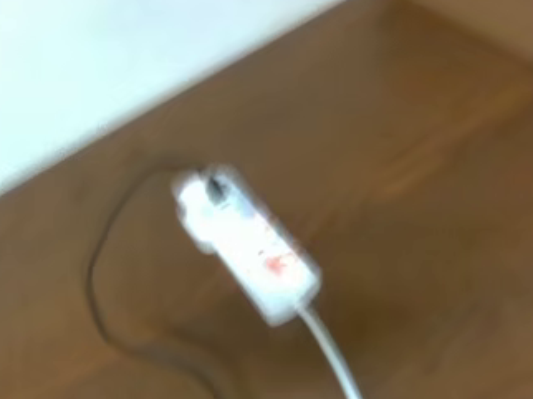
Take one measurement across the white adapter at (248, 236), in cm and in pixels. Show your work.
Real size ≈ 6.9 cm
Opposite edges: (222, 259), (271, 217)
Size in the image = sqrt((271 - 222)^2 + (259 - 217)^2) = 65 px
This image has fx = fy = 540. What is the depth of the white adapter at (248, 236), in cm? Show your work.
Distance from the camera = focal length * real size / size in the image = 540 * 6.9 / 65 = 57.3 cm
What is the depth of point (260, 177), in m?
0.640
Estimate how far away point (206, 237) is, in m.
0.558
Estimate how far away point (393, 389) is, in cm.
45.9
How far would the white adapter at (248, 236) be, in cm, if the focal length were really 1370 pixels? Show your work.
Distance from the camera = focal length * real size / size in the image = 1370 * 6.9 / 65 = 145.4 cm
